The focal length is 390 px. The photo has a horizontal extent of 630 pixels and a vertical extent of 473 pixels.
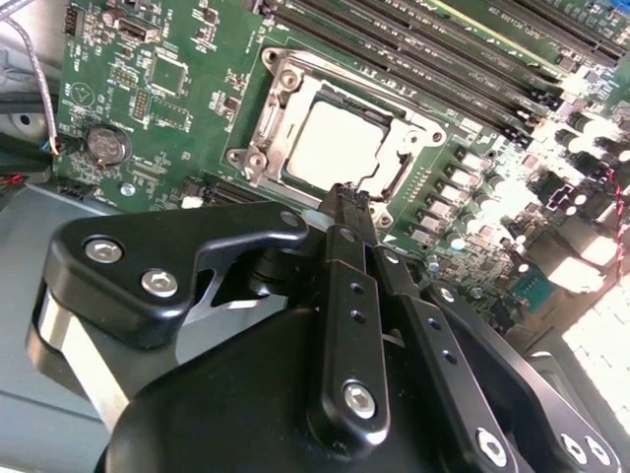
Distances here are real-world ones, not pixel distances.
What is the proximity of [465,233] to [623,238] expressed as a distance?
0.263ft

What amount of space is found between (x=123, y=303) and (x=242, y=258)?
0.142 feet

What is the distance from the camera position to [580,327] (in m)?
0.22

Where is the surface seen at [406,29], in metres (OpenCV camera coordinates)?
(0.042, -0.094, 0.177)

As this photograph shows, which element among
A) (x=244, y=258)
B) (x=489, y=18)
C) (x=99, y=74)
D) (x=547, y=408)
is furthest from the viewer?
(x=99, y=74)

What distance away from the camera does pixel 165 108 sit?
204mm

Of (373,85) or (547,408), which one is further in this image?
(373,85)

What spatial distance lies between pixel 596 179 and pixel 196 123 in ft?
0.69

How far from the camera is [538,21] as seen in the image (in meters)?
0.17

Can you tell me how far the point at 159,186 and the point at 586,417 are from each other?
0.843 feet

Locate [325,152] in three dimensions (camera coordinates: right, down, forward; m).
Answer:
(0.006, -0.043, 0.204)

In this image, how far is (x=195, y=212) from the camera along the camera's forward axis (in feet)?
0.32

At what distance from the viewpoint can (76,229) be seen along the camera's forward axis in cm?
7.4

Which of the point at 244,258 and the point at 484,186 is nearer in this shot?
the point at 244,258

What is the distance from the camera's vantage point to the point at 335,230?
0.12 meters

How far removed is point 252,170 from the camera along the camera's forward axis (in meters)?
0.22

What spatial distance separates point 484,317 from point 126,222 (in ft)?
0.83

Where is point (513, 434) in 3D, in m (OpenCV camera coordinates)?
(0.046, 0.046, 0.089)

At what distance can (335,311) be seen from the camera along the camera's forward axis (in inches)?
3.22

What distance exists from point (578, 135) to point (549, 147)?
0.53 inches

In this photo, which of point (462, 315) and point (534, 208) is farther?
point (534, 208)

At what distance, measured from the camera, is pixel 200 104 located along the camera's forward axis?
20.3 centimetres

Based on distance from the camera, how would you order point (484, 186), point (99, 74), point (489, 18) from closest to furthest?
1. point (489, 18)
2. point (99, 74)
3. point (484, 186)
